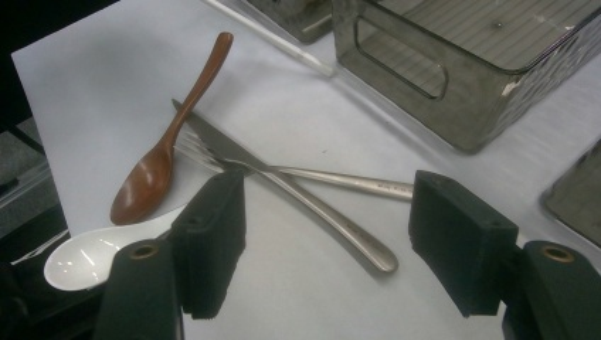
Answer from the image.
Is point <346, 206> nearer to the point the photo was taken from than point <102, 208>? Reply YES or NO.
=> YES.
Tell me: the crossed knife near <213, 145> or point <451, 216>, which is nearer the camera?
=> Point <451, 216>.
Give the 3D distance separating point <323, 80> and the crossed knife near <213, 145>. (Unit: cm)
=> Approximately 11.6 centimetres.
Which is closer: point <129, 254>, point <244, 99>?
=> Point <129, 254>.
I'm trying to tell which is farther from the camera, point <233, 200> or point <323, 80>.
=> Point <323, 80>.
